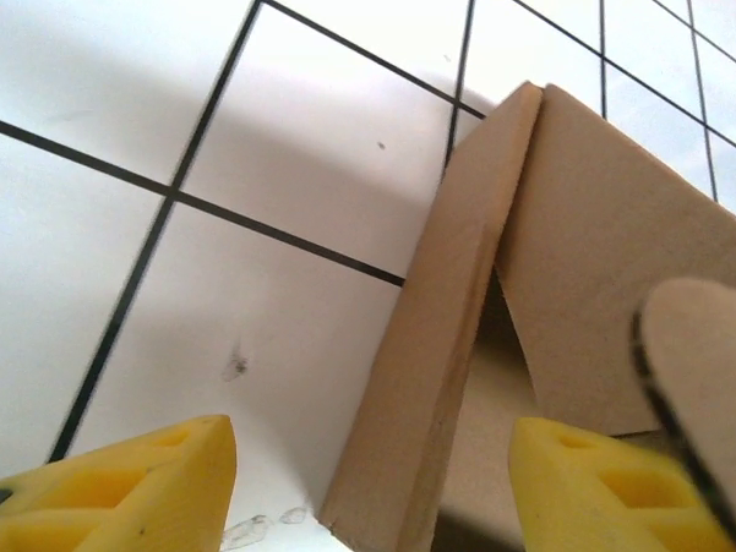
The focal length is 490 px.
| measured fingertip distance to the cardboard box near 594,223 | 8.1 cm |
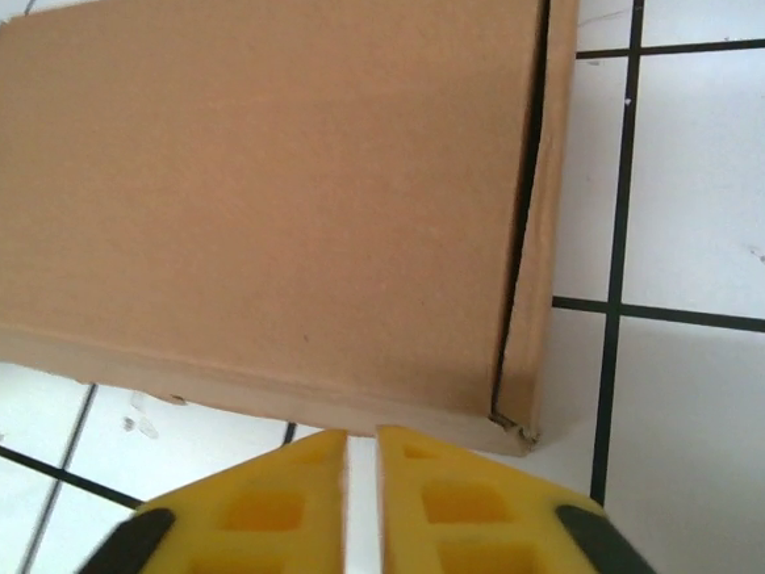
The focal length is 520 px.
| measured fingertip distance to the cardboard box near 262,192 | 9.3 cm |
